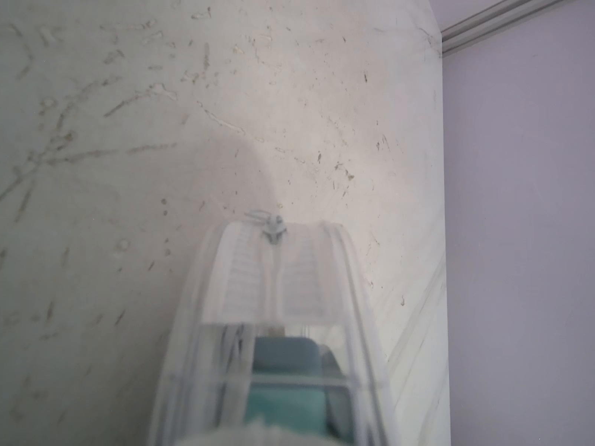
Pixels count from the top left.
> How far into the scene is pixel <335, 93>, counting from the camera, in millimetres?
181 millimeters.
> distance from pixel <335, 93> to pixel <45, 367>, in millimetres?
195 millimeters.
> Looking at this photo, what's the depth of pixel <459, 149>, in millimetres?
482 millimeters.
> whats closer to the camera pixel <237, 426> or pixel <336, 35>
Pixel <237, 426>.
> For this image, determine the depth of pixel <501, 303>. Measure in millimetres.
427 millimeters.
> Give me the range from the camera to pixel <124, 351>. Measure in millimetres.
73 millimeters.
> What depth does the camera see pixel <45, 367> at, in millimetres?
59 millimeters.
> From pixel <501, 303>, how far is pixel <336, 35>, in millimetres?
446 millimeters.
